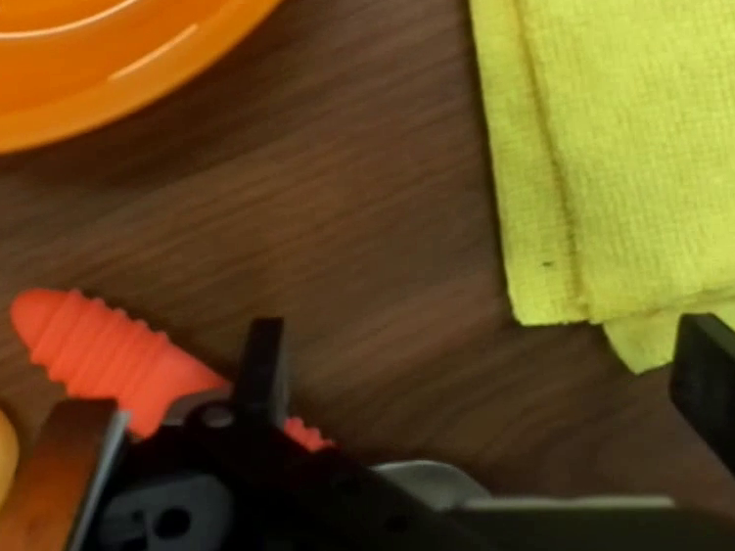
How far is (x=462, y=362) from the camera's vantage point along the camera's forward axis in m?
0.175

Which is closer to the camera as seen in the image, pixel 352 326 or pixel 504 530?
pixel 504 530

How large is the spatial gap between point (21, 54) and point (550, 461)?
154 mm

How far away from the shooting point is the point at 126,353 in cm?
15.5

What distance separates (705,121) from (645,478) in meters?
0.091

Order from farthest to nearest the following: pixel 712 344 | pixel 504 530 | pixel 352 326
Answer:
pixel 352 326 → pixel 712 344 → pixel 504 530

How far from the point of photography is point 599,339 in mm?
177

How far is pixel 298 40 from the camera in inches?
6.07

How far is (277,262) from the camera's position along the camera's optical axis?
16.5cm

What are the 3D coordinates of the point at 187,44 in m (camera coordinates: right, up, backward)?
(-0.028, 0.036, -0.111)

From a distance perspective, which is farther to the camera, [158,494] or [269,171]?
[269,171]

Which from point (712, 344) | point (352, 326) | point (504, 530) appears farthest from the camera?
point (352, 326)

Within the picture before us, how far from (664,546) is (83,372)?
119 millimetres

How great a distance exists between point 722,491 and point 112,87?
0.581 ft

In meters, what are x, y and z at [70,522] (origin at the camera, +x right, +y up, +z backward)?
(-0.037, -0.031, -0.090)

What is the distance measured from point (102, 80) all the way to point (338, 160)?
60mm

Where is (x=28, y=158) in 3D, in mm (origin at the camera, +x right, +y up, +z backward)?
(-73, 25, -154)

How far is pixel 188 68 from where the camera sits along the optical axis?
0.367 feet

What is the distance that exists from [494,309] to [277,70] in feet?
0.245

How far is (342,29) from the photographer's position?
0.507ft

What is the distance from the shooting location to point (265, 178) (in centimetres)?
16.0

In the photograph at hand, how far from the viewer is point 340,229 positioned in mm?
164
